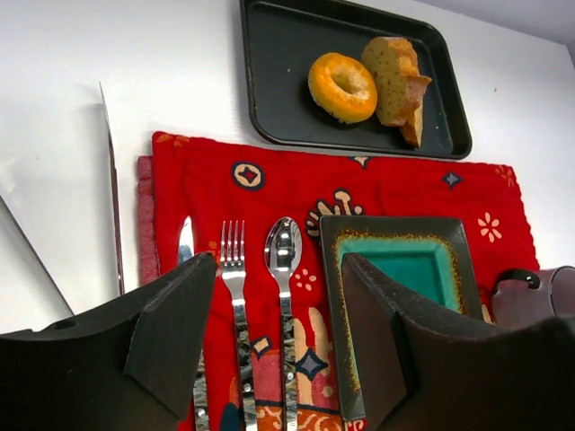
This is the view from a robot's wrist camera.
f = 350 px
The distance from the gripper fingertips to the purple mug is what?
Answer: around 39.6 centimetres
From the wrist camera view, how far is the plate near (422, 251) from the fingertips?
Answer: around 33.1 centimetres
Is 16 centimetres more than the distance from the fingertips to the fork?
Answer: no
Estimate the left/right move needed to align the gripper with the knife near (186, 235).
Answer: 9.3 centimetres to the left
the spoon less than 10 centimetres from the end effector fingertips
Answer: no
What's the along-axis gap between the gripper tips and the knife near (186, 235)?
Answer: around 12.0 centimetres
